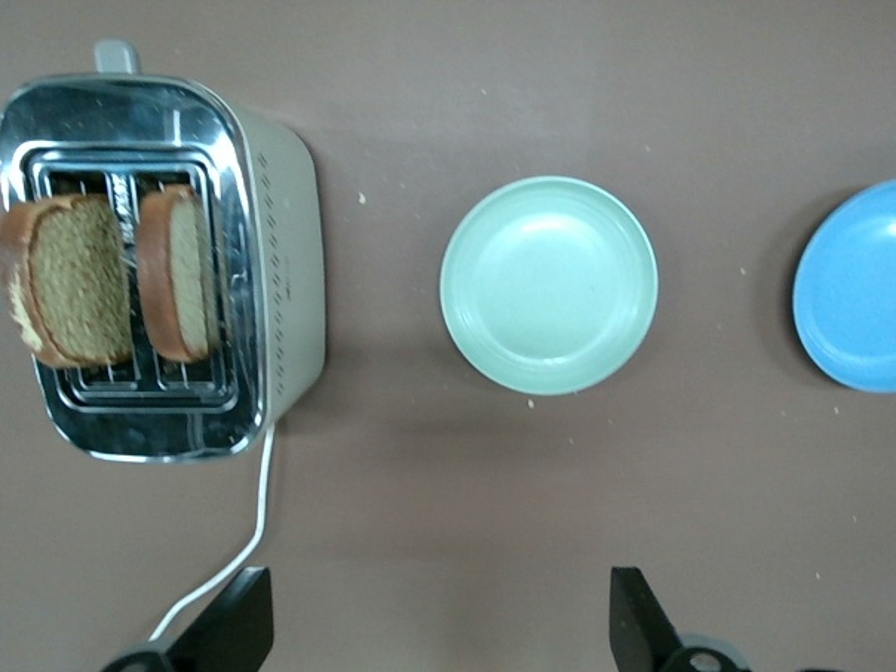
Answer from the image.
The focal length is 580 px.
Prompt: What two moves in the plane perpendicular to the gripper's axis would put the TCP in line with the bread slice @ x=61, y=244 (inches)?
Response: 9.4 in left / 4.6 in up.

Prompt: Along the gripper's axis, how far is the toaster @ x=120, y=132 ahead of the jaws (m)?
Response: 0.193 m.

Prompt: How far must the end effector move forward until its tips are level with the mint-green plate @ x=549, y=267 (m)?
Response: 0.387 m.

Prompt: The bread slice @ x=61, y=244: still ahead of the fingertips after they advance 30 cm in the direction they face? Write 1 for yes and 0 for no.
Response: 0

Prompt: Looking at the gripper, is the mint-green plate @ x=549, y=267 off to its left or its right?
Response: Right.

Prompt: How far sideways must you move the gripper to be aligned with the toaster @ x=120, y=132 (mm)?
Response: 205 mm left.

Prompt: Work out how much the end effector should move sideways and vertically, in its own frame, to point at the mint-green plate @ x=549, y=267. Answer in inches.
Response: 3.0 in right / 4.6 in up.

